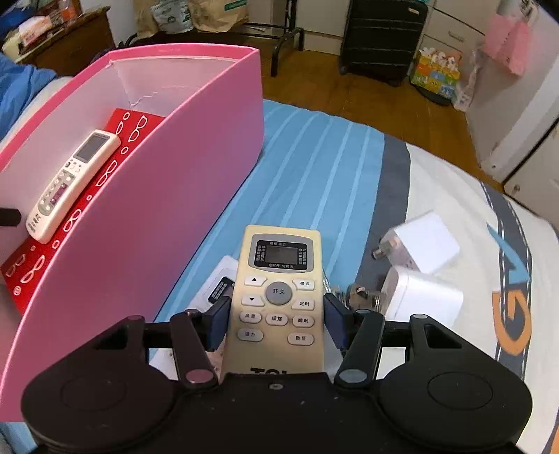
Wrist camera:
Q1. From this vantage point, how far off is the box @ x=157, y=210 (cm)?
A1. 14.0

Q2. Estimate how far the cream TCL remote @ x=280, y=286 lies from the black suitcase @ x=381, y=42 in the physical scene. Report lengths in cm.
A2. 131.5

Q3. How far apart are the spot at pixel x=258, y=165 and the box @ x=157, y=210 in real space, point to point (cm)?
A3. 13.2

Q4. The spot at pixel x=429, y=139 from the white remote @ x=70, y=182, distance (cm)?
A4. 118.7

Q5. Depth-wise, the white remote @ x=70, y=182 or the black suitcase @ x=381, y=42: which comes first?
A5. white remote

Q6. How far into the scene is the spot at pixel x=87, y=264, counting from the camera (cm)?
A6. 10.3

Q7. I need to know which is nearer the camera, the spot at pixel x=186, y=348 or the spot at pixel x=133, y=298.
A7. spot at pixel x=186, y=348

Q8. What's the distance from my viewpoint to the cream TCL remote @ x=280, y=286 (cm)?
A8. 13.5

